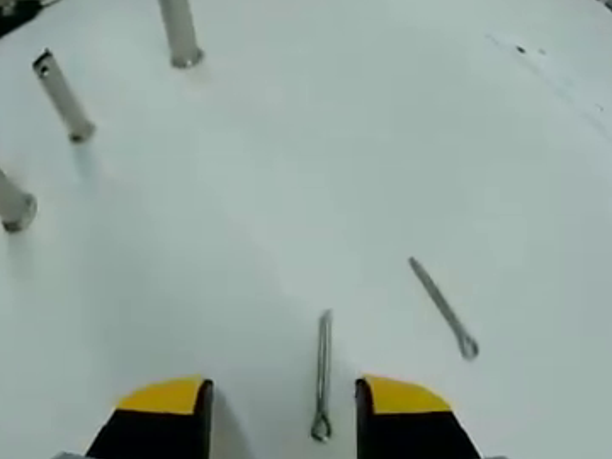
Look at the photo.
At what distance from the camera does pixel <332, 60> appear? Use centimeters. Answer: The camera is 23.5 cm from pixel <332, 60>.
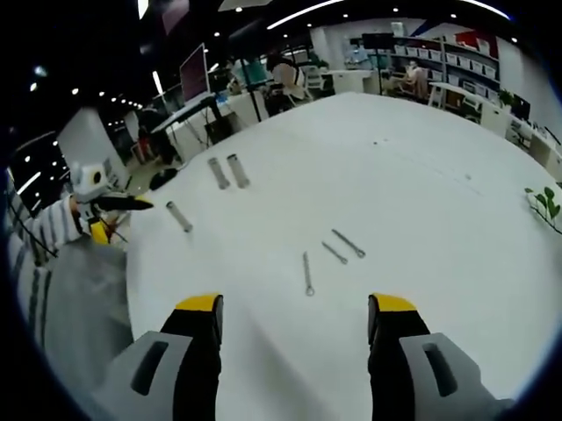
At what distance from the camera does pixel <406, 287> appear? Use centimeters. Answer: The camera is 15.3 cm from pixel <406, 287>.
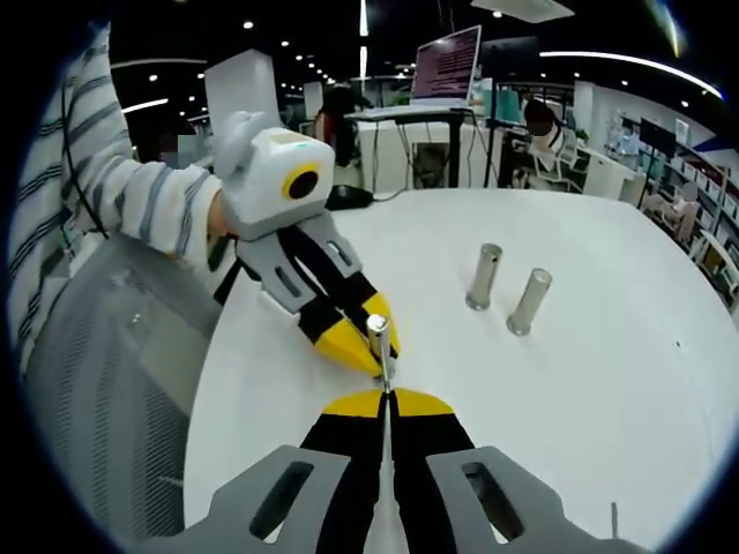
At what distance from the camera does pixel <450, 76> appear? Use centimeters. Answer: The camera is 44.5 cm from pixel <450, 76>.
